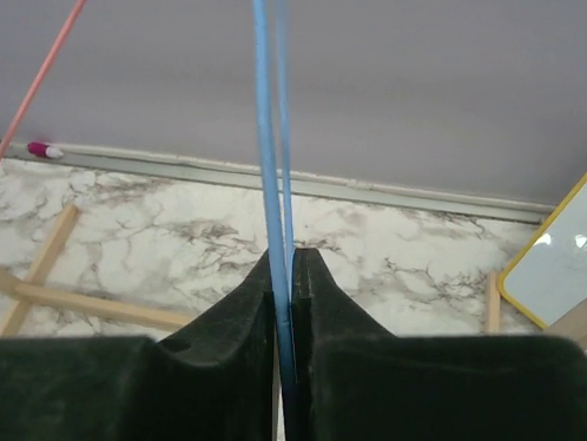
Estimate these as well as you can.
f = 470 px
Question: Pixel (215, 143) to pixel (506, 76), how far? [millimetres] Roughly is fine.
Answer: Just about 402 mm.

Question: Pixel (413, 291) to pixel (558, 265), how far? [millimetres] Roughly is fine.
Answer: Just about 169 mm.

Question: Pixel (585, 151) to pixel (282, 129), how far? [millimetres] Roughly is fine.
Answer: Just about 360 mm.

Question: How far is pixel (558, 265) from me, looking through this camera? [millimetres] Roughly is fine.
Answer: 512 mm from the camera.

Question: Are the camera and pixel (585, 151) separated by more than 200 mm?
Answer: Yes.

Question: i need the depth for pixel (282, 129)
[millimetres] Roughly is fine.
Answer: 573 mm, roughly.

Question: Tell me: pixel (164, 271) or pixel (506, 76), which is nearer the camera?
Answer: Pixel (506, 76).

